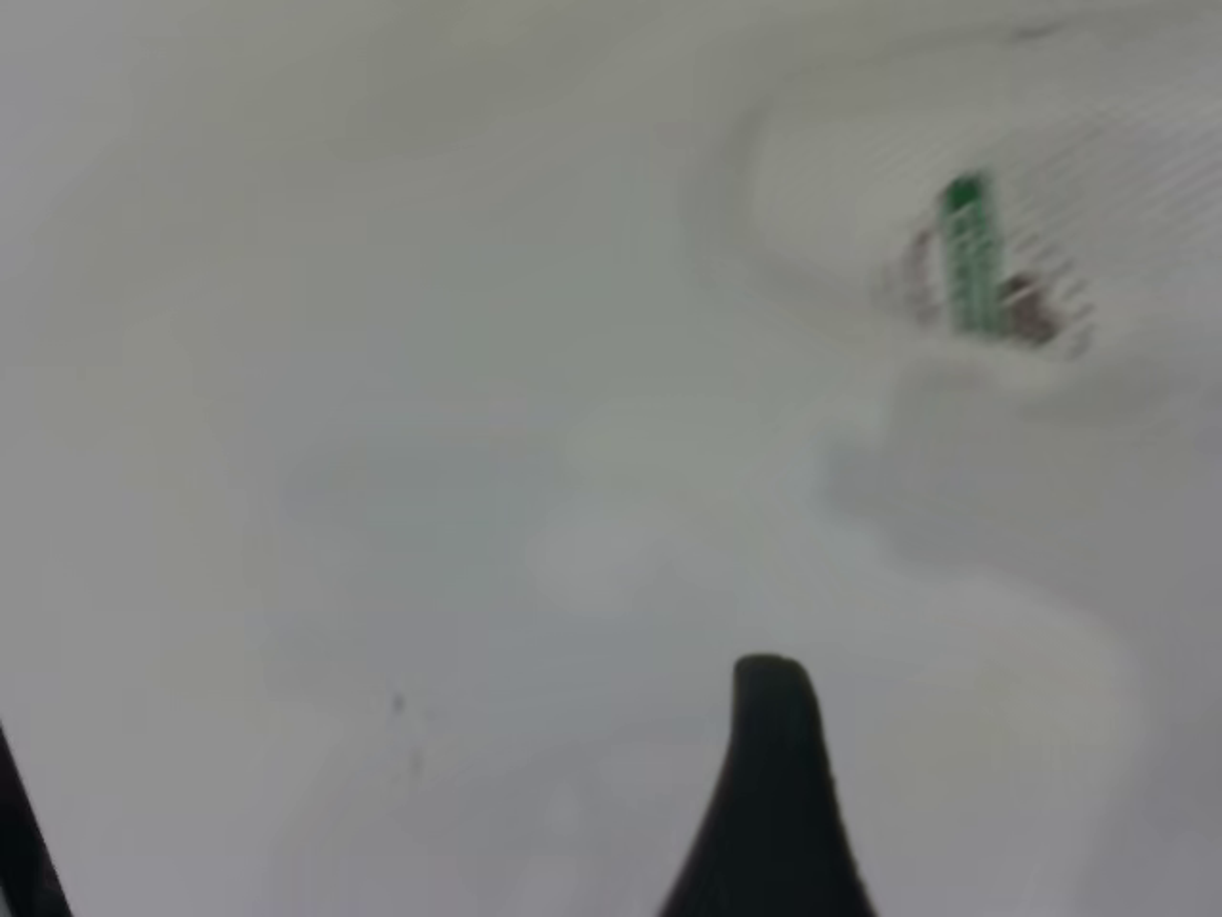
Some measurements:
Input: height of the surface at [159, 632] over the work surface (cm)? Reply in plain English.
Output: It's 0.0 cm up.
